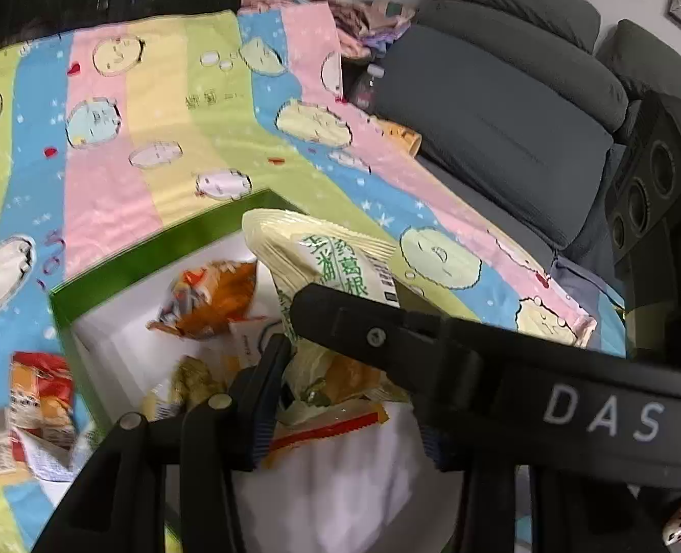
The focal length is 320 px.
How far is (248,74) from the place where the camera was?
0.479 meters

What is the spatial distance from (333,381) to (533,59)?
2.910ft

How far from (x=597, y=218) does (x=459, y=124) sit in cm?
38.4

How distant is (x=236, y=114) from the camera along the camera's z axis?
0.502 meters

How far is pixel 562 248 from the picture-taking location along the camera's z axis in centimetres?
57.4

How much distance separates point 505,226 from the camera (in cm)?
55.7

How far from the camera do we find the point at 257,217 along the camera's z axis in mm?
110

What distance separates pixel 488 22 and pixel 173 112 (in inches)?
32.60

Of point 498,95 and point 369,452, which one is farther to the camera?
point 498,95

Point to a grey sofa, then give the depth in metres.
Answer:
(494, 98), 0.566 metres

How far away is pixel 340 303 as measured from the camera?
0.272 feet

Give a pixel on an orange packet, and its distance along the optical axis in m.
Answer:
[208, 303], 0.185 m

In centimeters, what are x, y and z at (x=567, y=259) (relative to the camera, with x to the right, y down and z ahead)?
(51.7, -3.3, 57.7)

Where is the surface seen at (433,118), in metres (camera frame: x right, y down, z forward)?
(0.202, -0.343, 0.597)

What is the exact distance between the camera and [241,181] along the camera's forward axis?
1.214 ft

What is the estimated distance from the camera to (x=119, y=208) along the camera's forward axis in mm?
285

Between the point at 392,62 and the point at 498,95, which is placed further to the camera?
the point at 392,62

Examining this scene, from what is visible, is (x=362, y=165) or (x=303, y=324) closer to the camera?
(x=303, y=324)

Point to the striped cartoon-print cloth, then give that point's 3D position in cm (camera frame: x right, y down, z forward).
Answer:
(157,134), at (-30.2, -22.7, 40.8)

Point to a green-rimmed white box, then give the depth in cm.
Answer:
[146, 256], 19.2 cm

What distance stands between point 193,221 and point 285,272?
14.1 cm
